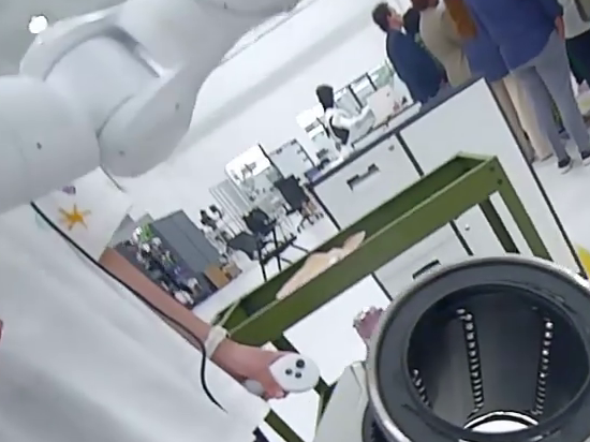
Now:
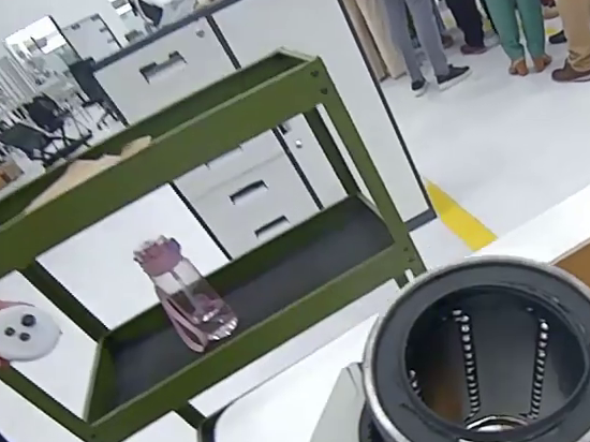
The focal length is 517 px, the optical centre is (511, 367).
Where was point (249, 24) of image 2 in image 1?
[430, 135]
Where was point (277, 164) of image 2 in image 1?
[449, 245]
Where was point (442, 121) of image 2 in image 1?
[588, 192]
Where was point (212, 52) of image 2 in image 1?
[400, 161]
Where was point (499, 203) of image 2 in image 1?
out of view
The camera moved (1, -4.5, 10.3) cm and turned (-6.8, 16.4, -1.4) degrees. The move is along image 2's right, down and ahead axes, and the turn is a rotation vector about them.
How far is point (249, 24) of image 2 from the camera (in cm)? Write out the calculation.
Same point in image 1: (430, 135)
Lens distortion: too large to triangulate
Depth by eye: about 167.1 cm
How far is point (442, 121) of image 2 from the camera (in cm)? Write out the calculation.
Same point in image 1: (588, 192)
Lens distortion: small
Corrected for the turn = (588, 192) rotated by (6.8, -16.4, 1.4) degrees = (444, 121)
Disparity in x = 444 - 442 = 2 px, too small to triangulate
Depth by eye: about 291.5 cm
